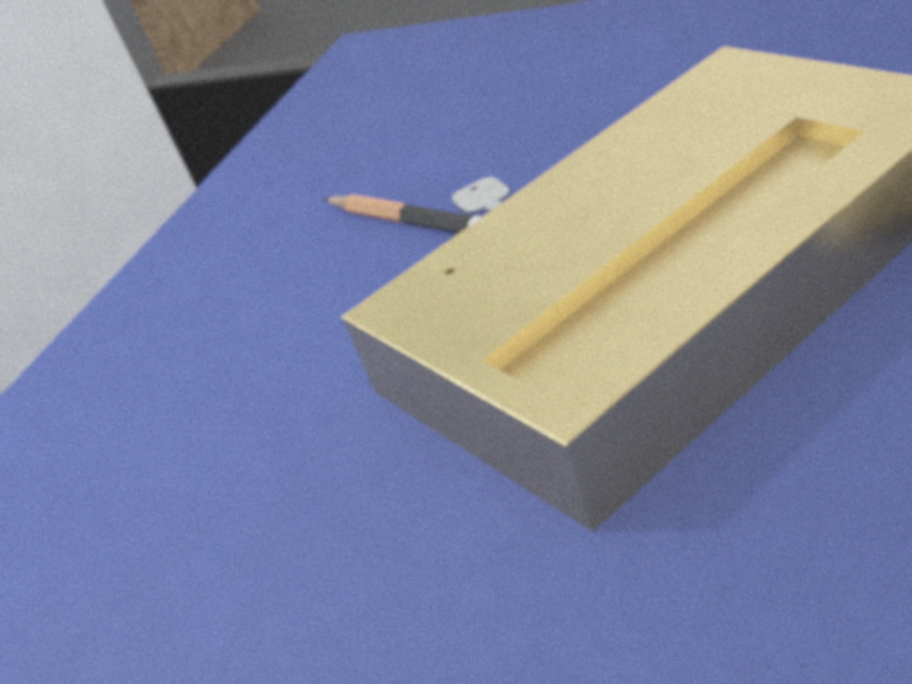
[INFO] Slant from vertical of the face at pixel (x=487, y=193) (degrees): 90°
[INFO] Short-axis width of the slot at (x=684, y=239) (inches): 1.2 inches
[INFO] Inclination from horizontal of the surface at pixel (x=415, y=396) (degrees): 90°
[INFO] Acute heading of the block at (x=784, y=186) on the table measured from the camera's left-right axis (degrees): 40°
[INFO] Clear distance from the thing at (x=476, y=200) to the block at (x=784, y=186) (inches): 1.4 inches
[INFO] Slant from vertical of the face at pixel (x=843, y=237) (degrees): 0°
